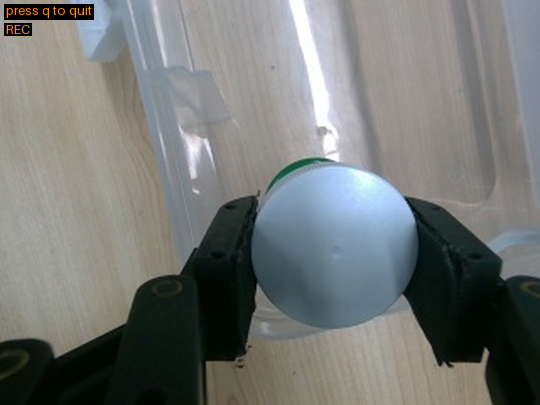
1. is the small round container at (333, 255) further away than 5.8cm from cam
yep
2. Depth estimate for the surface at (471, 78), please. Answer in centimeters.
22.4cm
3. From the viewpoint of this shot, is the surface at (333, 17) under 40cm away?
yep
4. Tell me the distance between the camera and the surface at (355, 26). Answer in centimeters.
22.1cm
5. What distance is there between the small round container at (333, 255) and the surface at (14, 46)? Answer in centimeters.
23.6cm
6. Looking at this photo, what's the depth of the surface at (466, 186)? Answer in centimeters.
22.8cm
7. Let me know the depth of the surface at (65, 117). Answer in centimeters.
22.4cm
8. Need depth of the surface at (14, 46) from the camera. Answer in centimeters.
22.2cm
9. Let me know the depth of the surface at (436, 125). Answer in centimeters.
22.6cm
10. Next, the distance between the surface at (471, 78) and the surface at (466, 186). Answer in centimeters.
6.9cm
